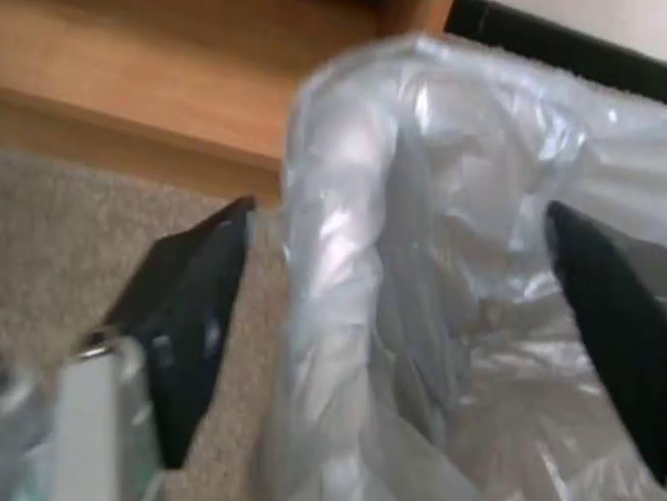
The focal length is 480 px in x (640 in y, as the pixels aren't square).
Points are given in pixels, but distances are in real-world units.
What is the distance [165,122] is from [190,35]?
0.285 ft

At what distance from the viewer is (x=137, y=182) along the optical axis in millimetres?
438

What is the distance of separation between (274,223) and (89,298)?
0.518 ft

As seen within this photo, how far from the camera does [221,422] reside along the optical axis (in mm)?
361

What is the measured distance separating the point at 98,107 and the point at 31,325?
134mm

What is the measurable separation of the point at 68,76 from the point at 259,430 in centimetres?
26.3

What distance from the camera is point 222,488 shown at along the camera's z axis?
34.1 centimetres

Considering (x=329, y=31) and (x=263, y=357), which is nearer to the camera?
(x=263, y=357)

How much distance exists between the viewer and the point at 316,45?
1.554ft

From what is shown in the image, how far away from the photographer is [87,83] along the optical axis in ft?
1.284

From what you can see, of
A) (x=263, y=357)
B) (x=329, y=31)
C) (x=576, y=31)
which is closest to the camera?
(x=263, y=357)

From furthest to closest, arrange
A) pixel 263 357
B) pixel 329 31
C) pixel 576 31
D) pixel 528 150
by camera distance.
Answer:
1. pixel 576 31
2. pixel 329 31
3. pixel 263 357
4. pixel 528 150

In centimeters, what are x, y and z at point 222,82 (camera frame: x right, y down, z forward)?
(-9.8, -11.3, 42.3)

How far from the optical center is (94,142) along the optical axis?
41.3cm

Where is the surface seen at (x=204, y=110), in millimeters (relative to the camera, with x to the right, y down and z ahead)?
(-109, -90, 405)

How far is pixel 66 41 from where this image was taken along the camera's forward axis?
407mm

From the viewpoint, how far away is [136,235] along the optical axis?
1.366ft

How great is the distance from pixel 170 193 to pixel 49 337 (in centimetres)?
13.1

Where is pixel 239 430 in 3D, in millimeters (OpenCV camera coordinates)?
(-69, 100, 360)

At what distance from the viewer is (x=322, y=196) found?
12.3 cm

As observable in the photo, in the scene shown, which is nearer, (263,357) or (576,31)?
(263,357)

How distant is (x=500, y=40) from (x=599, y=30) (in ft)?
0.458
